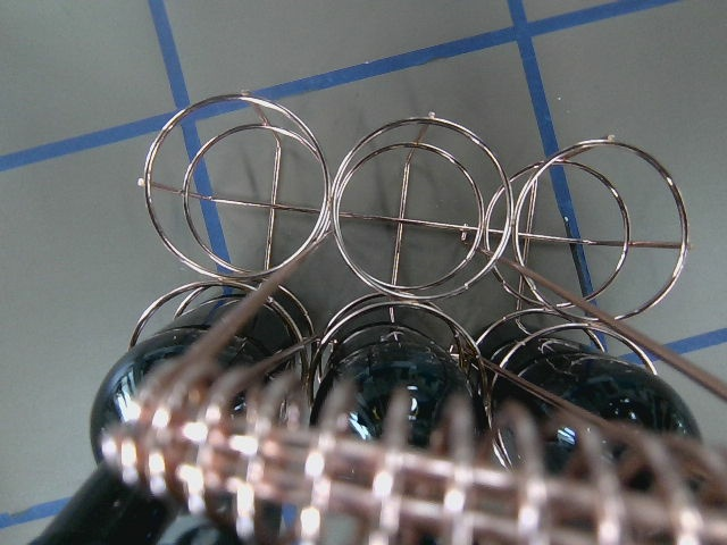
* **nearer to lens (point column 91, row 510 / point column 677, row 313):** point column 91, row 510
